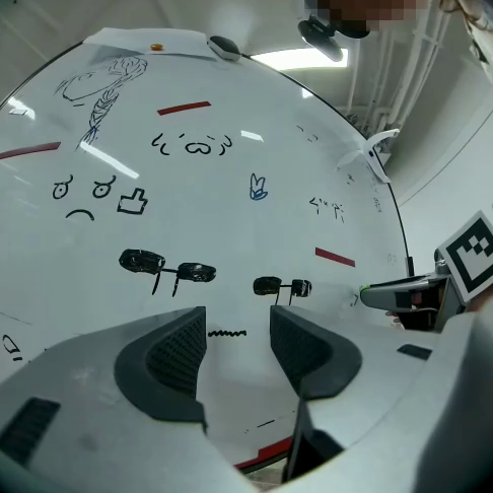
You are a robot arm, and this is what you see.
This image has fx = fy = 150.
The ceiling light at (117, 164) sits 11.9cm from the camera.
